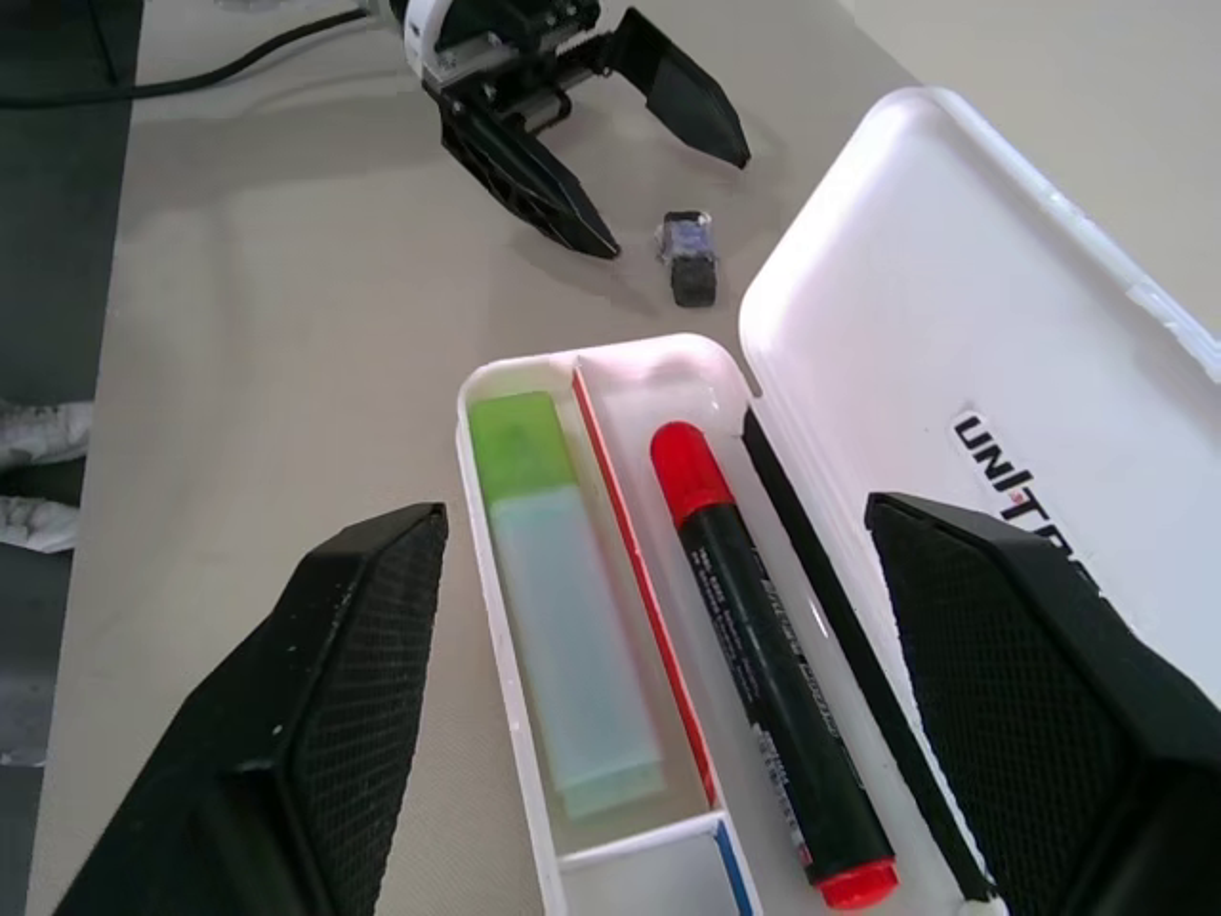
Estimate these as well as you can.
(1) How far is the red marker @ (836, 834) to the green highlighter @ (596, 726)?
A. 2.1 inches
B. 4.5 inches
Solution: A.
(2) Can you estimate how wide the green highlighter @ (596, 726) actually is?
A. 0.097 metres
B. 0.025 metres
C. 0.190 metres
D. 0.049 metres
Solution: B.
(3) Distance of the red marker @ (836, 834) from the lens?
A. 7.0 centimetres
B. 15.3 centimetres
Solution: B.
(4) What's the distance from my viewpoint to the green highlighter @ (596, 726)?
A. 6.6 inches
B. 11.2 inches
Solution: A.
